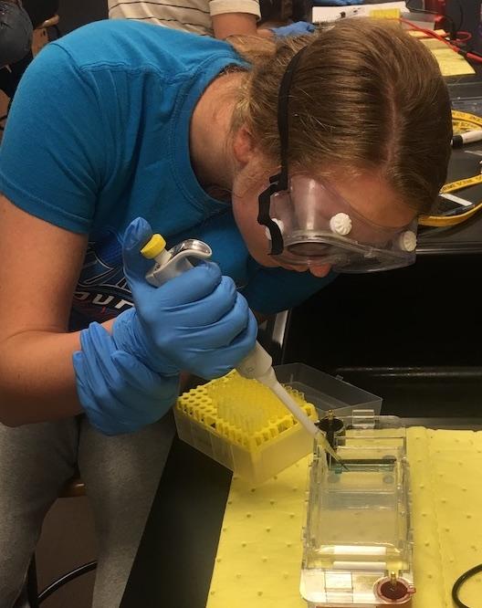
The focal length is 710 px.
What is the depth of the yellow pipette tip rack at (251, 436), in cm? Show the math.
Opposite edges: (190, 389), (296, 462)
True span: about 17.0 cm
Apparent span = sqrt((296 - 190)^2 + (462 - 389)^2) = 129 px
Depth = focal length * true span / apparent span = 710 * 17.0 / 129 = 93.6 cm
